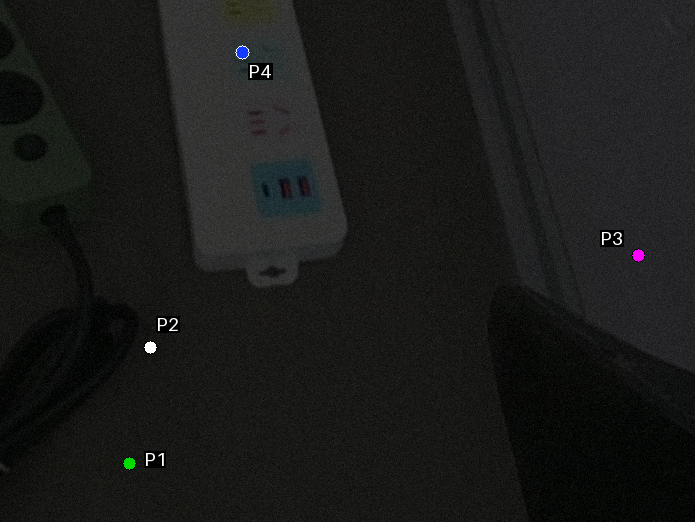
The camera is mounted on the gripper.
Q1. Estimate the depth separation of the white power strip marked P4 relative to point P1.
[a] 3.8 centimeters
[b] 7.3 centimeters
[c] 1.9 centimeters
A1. [b] 7.3 centimeters

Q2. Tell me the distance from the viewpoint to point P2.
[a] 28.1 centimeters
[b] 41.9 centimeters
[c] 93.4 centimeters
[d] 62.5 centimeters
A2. [b] 41.9 centimeters

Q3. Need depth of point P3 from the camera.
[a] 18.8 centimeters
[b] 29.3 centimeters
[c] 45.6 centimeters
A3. [c] 45.6 centimeters

